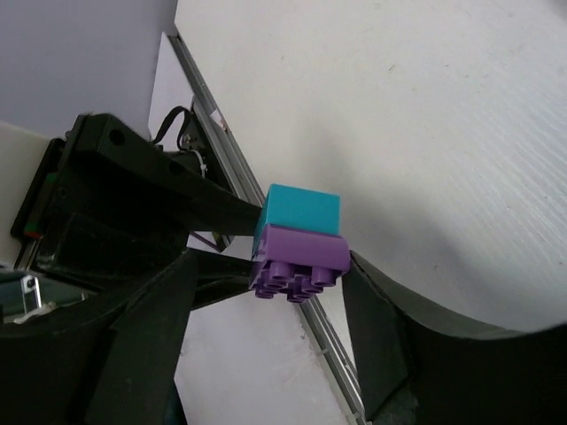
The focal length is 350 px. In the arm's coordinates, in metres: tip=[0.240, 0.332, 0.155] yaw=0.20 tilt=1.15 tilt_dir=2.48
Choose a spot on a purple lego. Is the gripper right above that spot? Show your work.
Purple lego: pixel (298, 263)
Spot straight below the gripper: (447, 229)
Error right in the image ≈ 0.023 m (measured in the arm's xy plane; from this camera angle, the point appears left of the landing spot)
Error up in the image ≈ 0.002 m
Image right, in the arm's axes = (cos(yaw), sin(yaw)) = (cos(0.20), sin(0.20)) = (0.980, 0.199)
Image up, in the arm's axes = (-sin(yaw), cos(yaw)) = (-0.199, 0.980)
Move = error right × image right + error up × image up = 0.023 × (0.980, 0.199) + 0.002 × (-0.199, 0.980) = (0.022, 0.007) m
New position = tip + move = (0.240, 0.332) + (0.022, 0.007) = (0.262, 0.339) m
Distance to move = √(0.022² + 0.007²) = 0.023 m
Lined up (within 0.02 m)? 0.023 ≥ 0.02, so no
